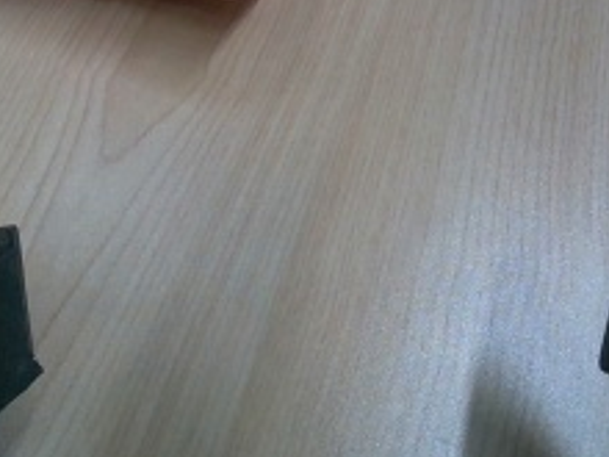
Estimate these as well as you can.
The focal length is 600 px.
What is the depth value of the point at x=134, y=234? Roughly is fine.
13 centimetres
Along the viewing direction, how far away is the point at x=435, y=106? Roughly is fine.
15 centimetres
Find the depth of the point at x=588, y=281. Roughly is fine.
13 centimetres
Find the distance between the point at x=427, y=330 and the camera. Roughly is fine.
12 centimetres
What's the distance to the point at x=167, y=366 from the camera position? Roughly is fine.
11 centimetres
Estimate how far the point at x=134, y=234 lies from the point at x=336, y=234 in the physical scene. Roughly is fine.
4 centimetres
